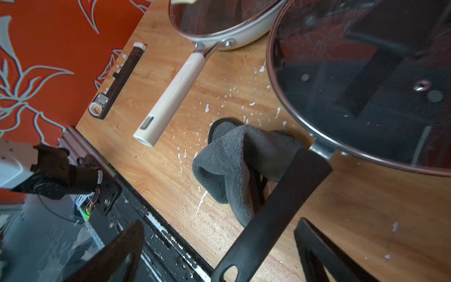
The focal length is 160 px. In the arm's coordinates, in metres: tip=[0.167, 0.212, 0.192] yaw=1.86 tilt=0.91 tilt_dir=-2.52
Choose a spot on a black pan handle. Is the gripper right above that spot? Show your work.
Black pan handle: pixel (273, 215)
Spot straight below the gripper: (249, 219)
Error right in the image ≈ 0.022 m
Error up in the image ≈ 0.004 m
Image right, in the arm's axes = (cos(yaw), sin(yaw)) = (cos(1.86), sin(1.86)) = (-0.285, 0.958)
Image up, in the arm's axes = (-sin(yaw), cos(yaw)) = (-0.958, -0.285)
Move = error right * image right + error up * image up = 0.022 * (-0.285, 0.958) + 0.004 * (-0.958, -0.285) = (-0.010, 0.020) m
New position = tip + move = (0.167, 0.212) + (-0.010, 0.020) = (0.157, 0.232) m
Distance to move = sqrt((-0.010)^2 + 0.020^2) = 0.022 m
Lined up (within 0.02 m)? 0.022 >= 0.02, so no
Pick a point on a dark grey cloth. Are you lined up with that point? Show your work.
Dark grey cloth: pixel (234, 158)
Spot straight below the gripper: (249, 219)
Error right in the image ≈ -0.013 m
Error up in the image ≈ 0.058 m
Image right, in the arm's axes = (cos(yaw), sin(yaw)) = (cos(1.86), sin(1.86)) = (-0.285, 0.958)
Image up, in the arm's axes = (-sin(yaw), cos(yaw)) = (-0.958, -0.285)
Move = error right * image right + error up * image up = -0.013 * (-0.285, 0.958) + 0.058 * (-0.958, -0.285) = (-0.052, -0.029) m
New position = tip + move = (0.167, 0.212) + (-0.052, -0.029) = (0.115, 0.183) m
Distance to move = sqrt((-0.052)^2 + (-0.029)^2) = 0.060 m
Lined up (within 0.02 m)? 0.060 >= 0.02, so no
